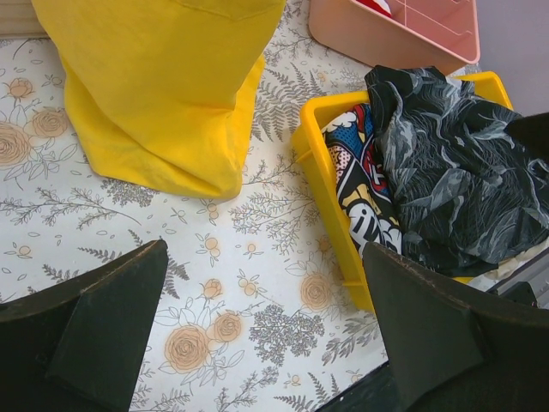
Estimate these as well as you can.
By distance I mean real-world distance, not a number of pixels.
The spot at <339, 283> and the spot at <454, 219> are 0.139 m apart.
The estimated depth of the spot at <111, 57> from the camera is 0.215 m.
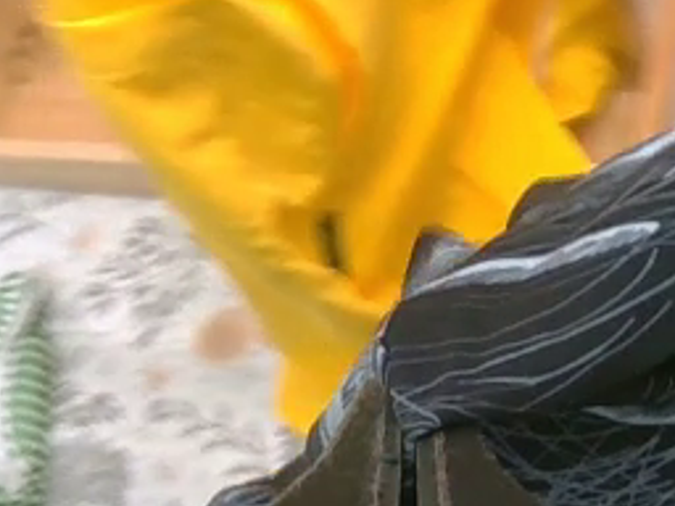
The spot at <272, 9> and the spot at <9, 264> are 0.487 m apart.
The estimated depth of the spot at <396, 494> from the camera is 0.100 m.
